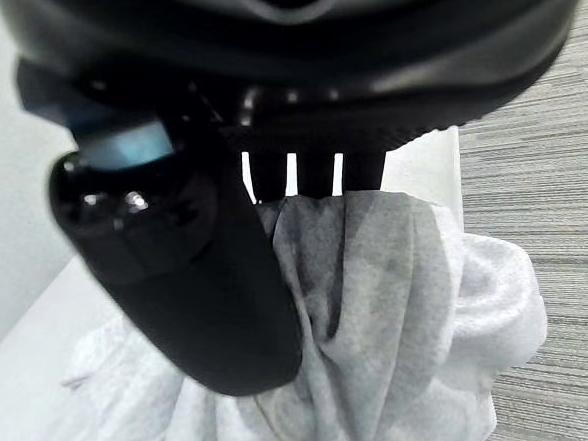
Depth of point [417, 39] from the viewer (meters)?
0.046 meters.
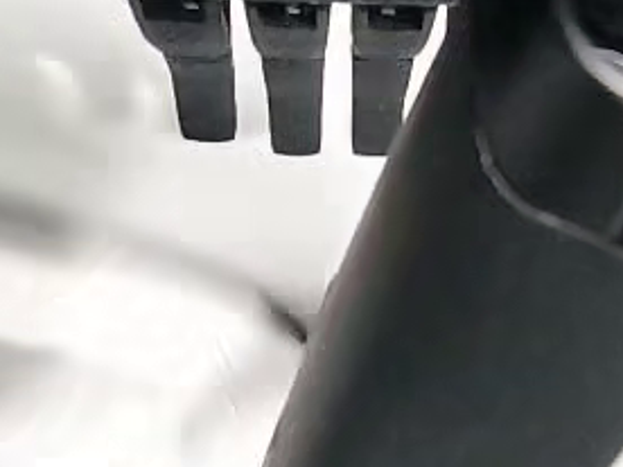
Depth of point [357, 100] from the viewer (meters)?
0.152 meters.
